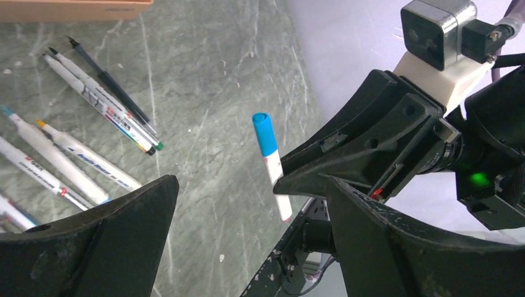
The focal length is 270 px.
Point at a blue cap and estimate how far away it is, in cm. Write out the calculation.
Pixel: (261, 119)
Edges: (259, 113), (271, 153)
Apparent span = sqrt((271 - 259)^2 + (153 - 113)^2) = 42 px
True span: about 2.9 cm
Distance from the camera = focal length * true span / apparent span = 270 * 2.9 / 42 = 18.6 cm
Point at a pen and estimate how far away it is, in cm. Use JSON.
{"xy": [106, 80], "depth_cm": 26.6}
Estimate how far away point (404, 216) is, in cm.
9.1
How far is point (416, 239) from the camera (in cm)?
6.6
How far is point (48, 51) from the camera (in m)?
0.236
